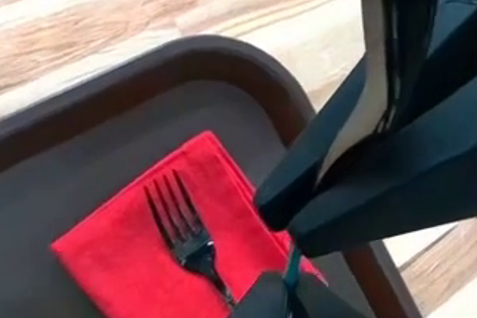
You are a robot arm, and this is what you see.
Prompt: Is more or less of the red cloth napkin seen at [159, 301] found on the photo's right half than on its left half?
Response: less

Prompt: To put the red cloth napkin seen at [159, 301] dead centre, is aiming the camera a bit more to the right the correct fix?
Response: no

